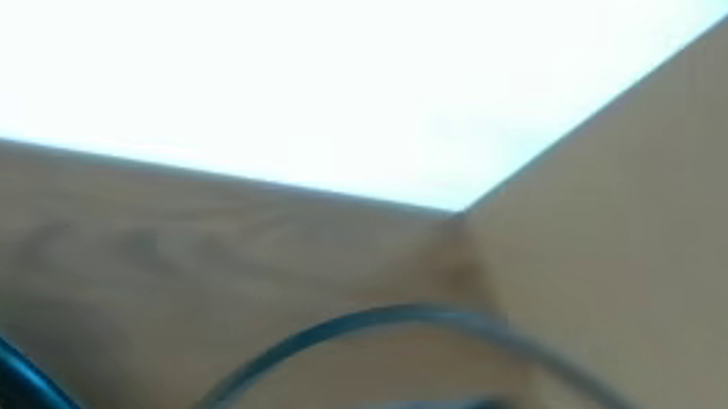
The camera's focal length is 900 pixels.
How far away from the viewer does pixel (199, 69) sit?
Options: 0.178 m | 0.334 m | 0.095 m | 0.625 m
0.625 m

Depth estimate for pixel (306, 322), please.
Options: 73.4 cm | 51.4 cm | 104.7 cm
73.4 cm

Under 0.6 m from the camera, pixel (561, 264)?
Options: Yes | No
No

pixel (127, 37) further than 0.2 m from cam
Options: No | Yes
Yes

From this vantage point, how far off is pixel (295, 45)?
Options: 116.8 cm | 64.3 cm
64.3 cm

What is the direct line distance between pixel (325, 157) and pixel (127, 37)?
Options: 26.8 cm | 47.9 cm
26.8 cm

